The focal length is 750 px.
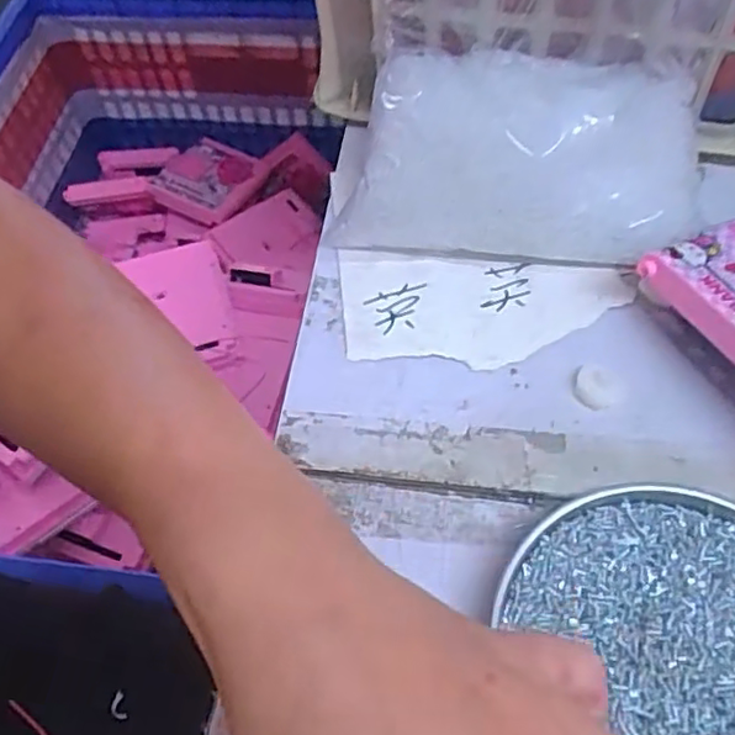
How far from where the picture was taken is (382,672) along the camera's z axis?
189 mm

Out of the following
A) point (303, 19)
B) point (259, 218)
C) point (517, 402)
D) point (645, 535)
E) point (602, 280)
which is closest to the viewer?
point (645, 535)

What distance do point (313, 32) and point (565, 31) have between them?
682mm

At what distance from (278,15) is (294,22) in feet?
0.076

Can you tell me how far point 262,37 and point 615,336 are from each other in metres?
0.831

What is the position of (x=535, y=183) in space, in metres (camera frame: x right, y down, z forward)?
(0.081, -0.088, 0.359)

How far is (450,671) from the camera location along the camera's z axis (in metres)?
0.195

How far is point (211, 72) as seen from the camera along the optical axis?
3.617 ft

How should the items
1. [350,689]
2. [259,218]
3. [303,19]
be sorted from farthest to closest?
[259,218] > [303,19] > [350,689]

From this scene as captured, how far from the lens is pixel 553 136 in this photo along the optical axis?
0.354 m

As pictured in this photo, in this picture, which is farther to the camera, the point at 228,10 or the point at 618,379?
the point at 228,10

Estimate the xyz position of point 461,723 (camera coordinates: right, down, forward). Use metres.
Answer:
(0.024, 0.089, 0.186)

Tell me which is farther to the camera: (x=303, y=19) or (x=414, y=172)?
(x=303, y=19)

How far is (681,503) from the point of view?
0.313 m

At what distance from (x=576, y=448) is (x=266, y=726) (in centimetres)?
20.3

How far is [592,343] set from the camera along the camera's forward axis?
37.0cm

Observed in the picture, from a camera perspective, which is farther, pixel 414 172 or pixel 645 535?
pixel 414 172

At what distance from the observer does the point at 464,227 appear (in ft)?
1.251

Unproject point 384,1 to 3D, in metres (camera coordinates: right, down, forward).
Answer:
(0.009, -0.194, 0.397)

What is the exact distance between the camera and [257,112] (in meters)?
1.133

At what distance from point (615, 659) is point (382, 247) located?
0.755 feet

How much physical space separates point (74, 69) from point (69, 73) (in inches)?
0.46

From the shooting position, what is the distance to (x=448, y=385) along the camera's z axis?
0.361m
